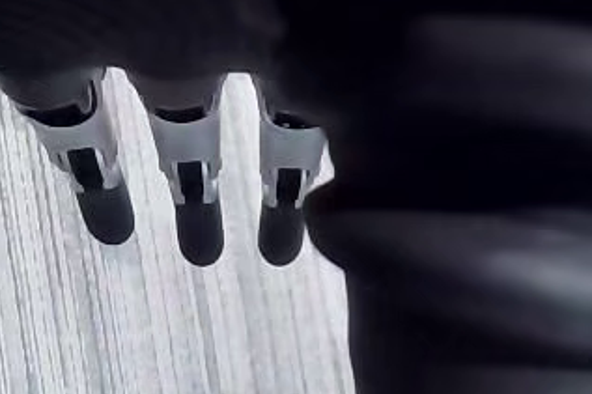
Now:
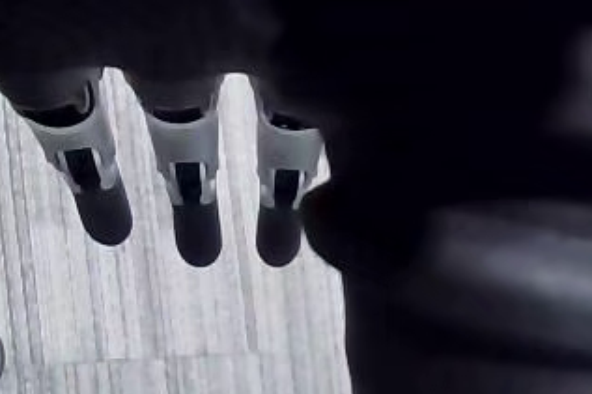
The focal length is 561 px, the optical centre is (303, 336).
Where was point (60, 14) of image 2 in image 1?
on the gripper
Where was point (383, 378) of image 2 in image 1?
on the gripper
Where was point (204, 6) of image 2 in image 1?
on the gripper
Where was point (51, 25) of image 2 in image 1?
on the gripper
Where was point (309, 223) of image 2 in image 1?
on the gripper
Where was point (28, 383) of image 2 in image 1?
out of view
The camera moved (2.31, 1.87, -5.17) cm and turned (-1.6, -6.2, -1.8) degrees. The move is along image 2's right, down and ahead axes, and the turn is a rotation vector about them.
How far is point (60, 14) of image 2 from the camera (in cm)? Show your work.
In image 1: it moves with the camera, so can't triangulate
Estimated depth ≈ 6.7 cm
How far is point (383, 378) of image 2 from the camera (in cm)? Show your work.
In image 1: it moves with the camera, so can't triangulate
Estimated depth ≈ 6.5 cm
